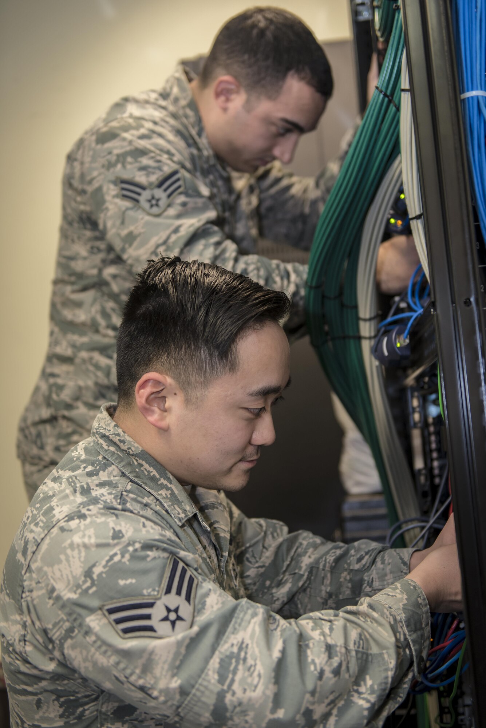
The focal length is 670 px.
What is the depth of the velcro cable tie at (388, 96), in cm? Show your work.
Edges: (375, 85), (399, 109)
True size ≈ 6.2 cm
Size in the image = sqrt((399 - 375)^2 + (109 - 85)^2) = 34 px
Distance = focal length * true size / size in the image = 670 * 6.2 / 34 = 122.2 cm
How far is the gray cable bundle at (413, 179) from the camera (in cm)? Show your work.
Edges: (403, 53), (427, 280)
True size ≈ 36.7 cm
Size in the image = sqrt((427 - 403)^2 + (280 - 53)^2) = 228 px
Distance = focal length * true size / size in the image = 670 * 36.7 / 228 = 107.8 cm
